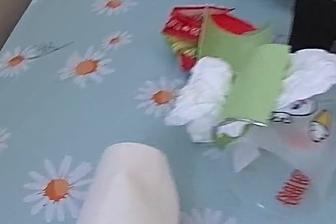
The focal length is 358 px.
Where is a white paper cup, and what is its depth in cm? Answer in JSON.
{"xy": [125, 222], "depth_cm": 21.0}
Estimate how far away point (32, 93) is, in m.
0.376
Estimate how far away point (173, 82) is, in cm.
36.2
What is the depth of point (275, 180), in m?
0.280
